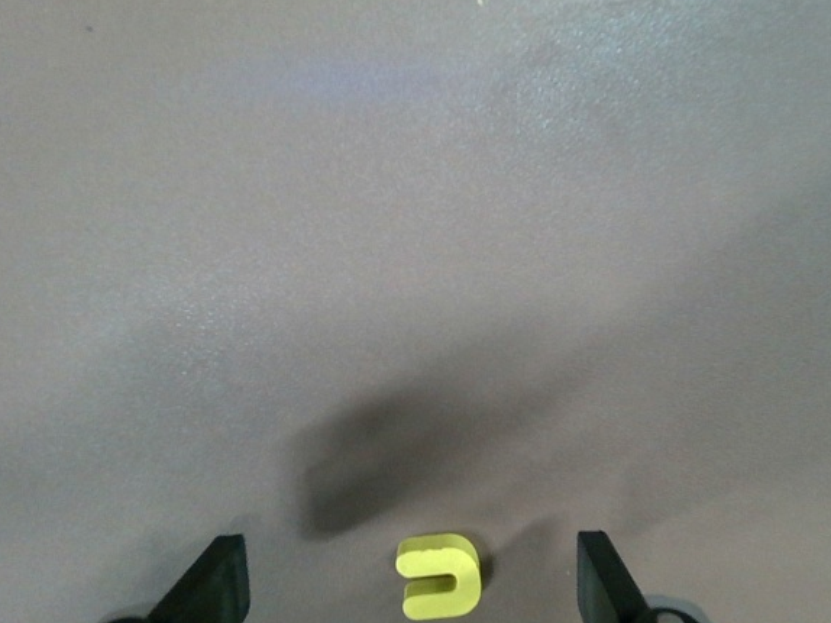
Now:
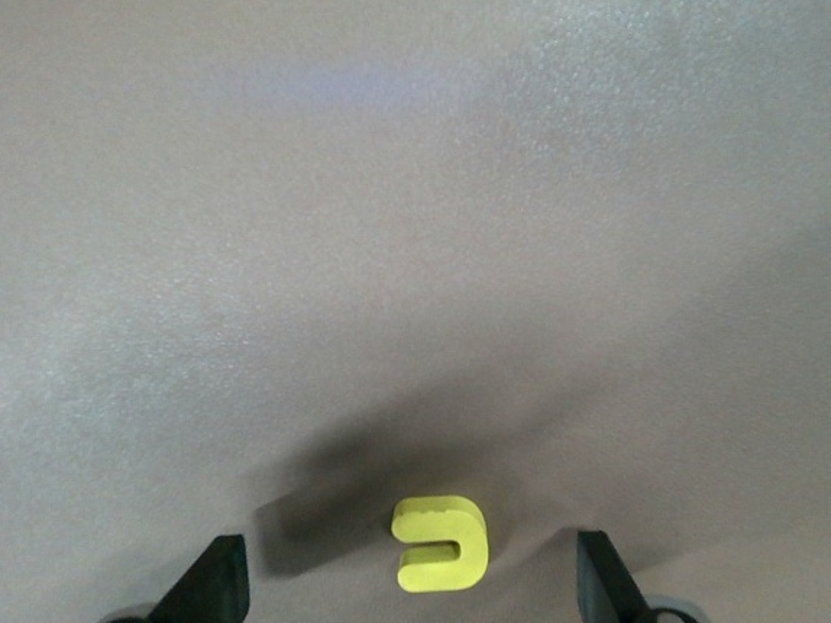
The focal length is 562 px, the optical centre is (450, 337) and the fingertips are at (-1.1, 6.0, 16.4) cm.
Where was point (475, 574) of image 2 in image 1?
[470, 603]
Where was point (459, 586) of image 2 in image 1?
[457, 613]
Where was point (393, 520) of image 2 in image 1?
[397, 557]
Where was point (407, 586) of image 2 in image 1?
[411, 615]
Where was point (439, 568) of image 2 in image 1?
[438, 599]
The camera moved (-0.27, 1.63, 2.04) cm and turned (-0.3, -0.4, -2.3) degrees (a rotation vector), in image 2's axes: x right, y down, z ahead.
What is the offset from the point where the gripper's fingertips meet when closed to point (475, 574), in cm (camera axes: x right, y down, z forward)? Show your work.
Same point in image 1: (470, 603)
Lens distortion: small
Without the rotation = (470, 603) rotated by (0.3, 0.4, 2.3) degrees = (463, 600)
Parallax in y = 600 - 574 = 26 px
Pixels from centre = 600 - 337 = 263 px
Depth = (focal length × move down - pixels from centre × move ahead) / parallax = (562 × 1.63 - 263 × 2.04) / 26 = (916.06 - 536.52) / 26 = 379.54 / 26 = 14.6 cm
Right of the camera = (x - centre x) × depth / focal length = (475 - 450) × 14.6 / 562 = 0.6 cm
Down from the camera = (y - centre y) × depth / focal length = (574 - 337) × 14.6 / 562 = 6.2 cm
Offset = (right, down, depth) - fingertips = (0.6, 6.2, 14.6) - (-1.1, 6.0, 16.4) = (1.7, 0.2, -1.8) cm
Between the fingers? yes
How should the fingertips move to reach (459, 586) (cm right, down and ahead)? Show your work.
Same point in image 1: (457, 613)
Lens distortion: small
Without the rotation = (457, 613) rotated by (0.3, 0.4, 2.3) degrees = (450, 610)
Parallax in y = 610 - 586 = 24 px
Pixels from centre = 610 - 337 = 273 px
Depth = (focal length × move down - pixels from centre × move ahead) / parallax = (562 × 1.63 - 273 × 2.04) / 24 = (916.06 - 556.92) / 24 = 359.14 / 24 = 15.0 cm
Right of the camera = (x - centre x) × depth / focal length = (459 - 450) × 15.0 / 562 = 0.2 cm
Down from the camera = (y - centre y) × depth / focal length = (586 - 337) × 15.0 / 562 = 6.6 cm
Offset = (right, down, depth) - fingertips = (0.2, 6.6, 15.0) - (-1.1, 6.0, 16.4) = (1.3, 0.6, -1.4) cm
Between the fingers? yes
